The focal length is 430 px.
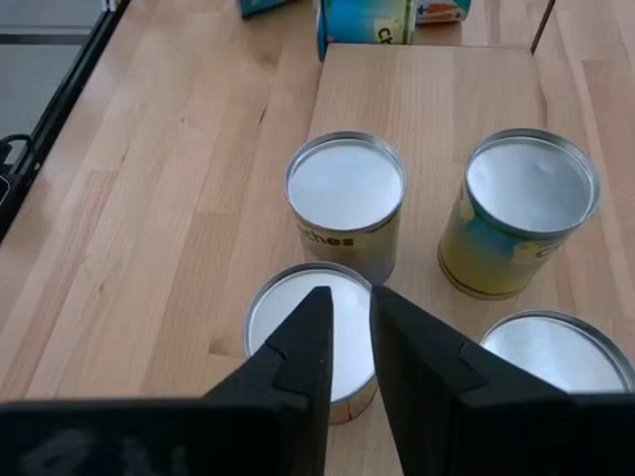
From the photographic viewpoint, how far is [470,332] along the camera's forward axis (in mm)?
289

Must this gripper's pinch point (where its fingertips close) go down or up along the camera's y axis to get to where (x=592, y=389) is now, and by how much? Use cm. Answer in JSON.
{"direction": "down", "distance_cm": 4.7}

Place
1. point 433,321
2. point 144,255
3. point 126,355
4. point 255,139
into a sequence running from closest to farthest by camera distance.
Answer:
point 433,321 → point 126,355 → point 144,255 → point 255,139

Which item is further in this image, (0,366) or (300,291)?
(0,366)

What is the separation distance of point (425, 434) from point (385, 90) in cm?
37.4

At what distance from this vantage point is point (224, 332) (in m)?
0.341

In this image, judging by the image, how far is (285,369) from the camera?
0.208 feet

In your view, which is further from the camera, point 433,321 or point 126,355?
point 126,355

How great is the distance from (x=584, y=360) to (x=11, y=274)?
445 mm

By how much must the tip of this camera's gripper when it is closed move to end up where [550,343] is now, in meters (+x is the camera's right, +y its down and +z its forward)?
(0.095, 0.029, 0.083)

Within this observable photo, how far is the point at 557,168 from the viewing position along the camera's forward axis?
0.230 metres

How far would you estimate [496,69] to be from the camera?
399mm

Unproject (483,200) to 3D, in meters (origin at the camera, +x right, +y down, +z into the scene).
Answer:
(0.088, -0.020, 0.228)

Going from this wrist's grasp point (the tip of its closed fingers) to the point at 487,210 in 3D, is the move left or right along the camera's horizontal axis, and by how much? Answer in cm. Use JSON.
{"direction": "right", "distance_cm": 7.9}

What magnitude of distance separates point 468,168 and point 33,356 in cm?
36.1

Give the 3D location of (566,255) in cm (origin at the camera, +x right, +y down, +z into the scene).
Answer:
(20.3, 1.4, 34.7)

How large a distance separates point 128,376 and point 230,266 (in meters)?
0.117

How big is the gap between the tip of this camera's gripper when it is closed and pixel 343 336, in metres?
0.101

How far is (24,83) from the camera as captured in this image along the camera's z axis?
5.779 feet

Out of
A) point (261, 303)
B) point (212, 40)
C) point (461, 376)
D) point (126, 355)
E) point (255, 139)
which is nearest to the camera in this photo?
point (461, 376)

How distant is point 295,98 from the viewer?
46.3 cm

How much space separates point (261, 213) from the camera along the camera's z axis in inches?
15.52

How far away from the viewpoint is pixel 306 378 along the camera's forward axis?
2.42 inches

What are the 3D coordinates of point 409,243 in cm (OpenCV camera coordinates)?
(6.9, 0.4, 32.3)

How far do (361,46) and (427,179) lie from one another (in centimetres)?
17.2

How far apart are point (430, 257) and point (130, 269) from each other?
25.7 cm
